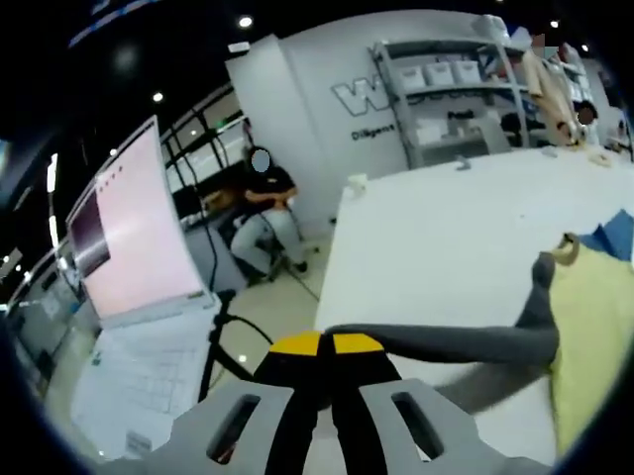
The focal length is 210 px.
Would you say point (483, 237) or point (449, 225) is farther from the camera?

Point (449, 225)

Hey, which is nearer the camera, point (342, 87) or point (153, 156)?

Point (153, 156)

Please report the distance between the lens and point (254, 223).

1688 millimetres

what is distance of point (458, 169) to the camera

691 millimetres

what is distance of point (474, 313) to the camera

222 millimetres

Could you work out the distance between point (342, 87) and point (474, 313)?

2602 millimetres

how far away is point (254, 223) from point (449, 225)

1528 millimetres

